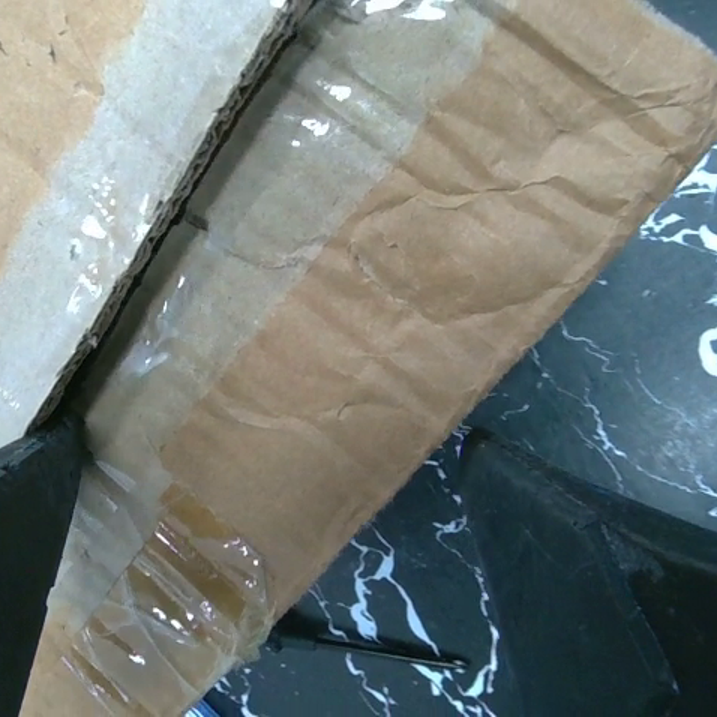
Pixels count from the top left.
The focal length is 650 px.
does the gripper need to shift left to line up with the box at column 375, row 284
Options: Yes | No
No
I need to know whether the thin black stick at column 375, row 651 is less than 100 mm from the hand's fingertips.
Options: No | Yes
No
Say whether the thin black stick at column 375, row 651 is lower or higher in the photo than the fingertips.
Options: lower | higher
lower
